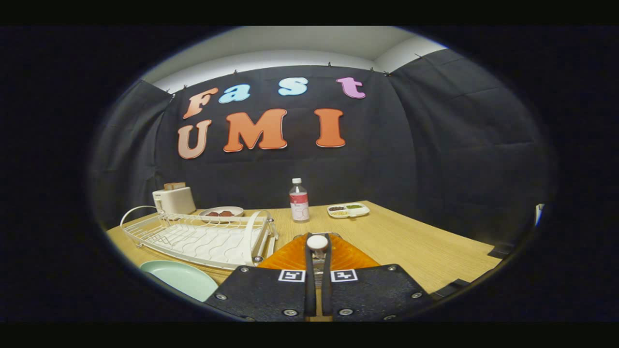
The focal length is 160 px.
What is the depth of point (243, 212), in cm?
61.4
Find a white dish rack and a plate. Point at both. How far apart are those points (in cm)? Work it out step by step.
White dish rack: at (220, 242), depth: about 34.5 cm
Plate: at (358, 211), depth: about 56.8 cm
Offset in the image plane: about 42.5 cm
Depth offset = 56.8 - 34.5 = 22.3 cm
Straight-line distance = sqrt(offset in the image plane^2 + depth offset^2) = sqrt(42.5^2 + 22.3^2) = 48.0 cm
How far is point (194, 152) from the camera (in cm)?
72.5
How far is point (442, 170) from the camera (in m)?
0.67
